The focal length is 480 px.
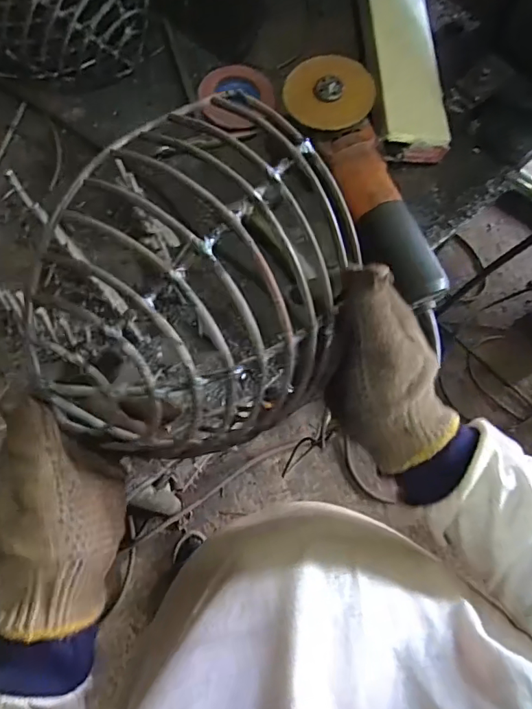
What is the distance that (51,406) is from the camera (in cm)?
26.5

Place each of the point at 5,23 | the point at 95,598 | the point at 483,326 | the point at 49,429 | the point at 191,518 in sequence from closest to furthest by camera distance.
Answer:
the point at 49,429 → the point at 95,598 → the point at 5,23 → the point at 191,518 → the point at 483,326

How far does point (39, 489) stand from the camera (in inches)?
9.98

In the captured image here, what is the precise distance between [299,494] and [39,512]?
1122 millimetres

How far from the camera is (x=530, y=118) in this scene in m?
0.555

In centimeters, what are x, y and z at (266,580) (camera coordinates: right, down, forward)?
(0.0, 14.3, 30.9)

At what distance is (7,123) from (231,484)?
3.262 feet

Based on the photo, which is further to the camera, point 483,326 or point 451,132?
point 483,326

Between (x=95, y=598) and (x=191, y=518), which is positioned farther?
(x=191, y=518)

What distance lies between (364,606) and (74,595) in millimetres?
167

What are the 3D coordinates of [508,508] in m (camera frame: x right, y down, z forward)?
(0.150, 0.095, 0.306)

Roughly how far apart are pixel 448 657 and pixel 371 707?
0.053 metres

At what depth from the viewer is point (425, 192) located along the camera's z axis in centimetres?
56.6

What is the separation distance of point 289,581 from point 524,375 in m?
1.402

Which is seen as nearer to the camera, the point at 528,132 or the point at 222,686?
the point at 222,686

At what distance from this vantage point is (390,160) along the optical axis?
570 mm

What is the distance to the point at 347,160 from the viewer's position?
0.496 meters

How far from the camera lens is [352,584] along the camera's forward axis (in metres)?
0.301

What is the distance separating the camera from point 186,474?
1.137 metres

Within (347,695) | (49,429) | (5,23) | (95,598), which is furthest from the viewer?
(5,23)

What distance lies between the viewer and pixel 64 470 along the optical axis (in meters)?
0.262

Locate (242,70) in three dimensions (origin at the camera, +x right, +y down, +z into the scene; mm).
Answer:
(-30, -359, 599)

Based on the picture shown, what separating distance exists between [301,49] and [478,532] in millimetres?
626
